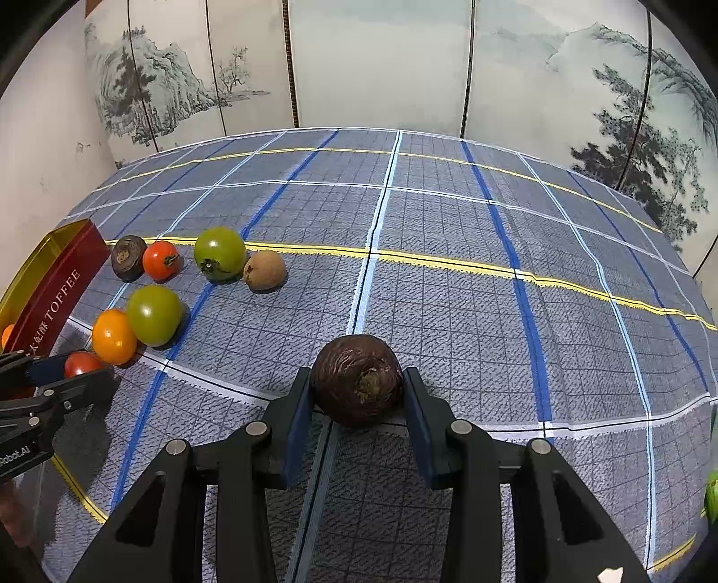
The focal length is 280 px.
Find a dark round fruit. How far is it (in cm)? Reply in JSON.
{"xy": [356, 379], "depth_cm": 10.2}
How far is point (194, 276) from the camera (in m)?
0.179
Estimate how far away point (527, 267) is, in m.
0.176
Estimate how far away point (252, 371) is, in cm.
13.3
